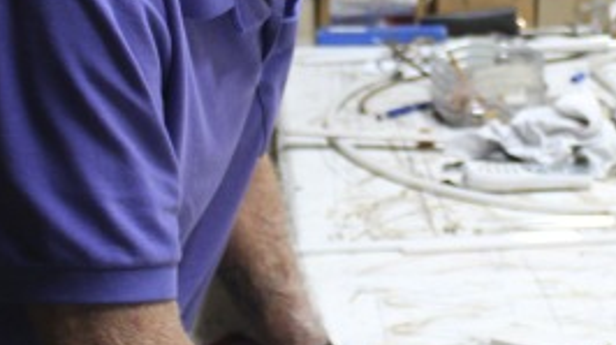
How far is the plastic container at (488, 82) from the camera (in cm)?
216.4
